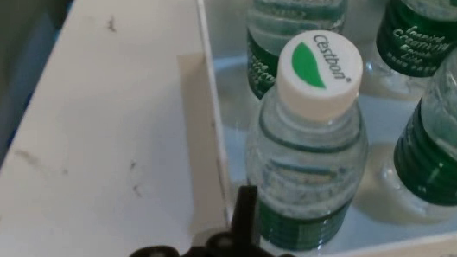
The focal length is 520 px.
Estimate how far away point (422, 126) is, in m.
0.293
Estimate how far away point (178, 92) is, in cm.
41.8
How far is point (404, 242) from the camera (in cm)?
27.1
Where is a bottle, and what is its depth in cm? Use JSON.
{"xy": [307, 146], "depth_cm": 21.8}
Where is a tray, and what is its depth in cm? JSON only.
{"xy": [375, 231], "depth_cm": 35.8}
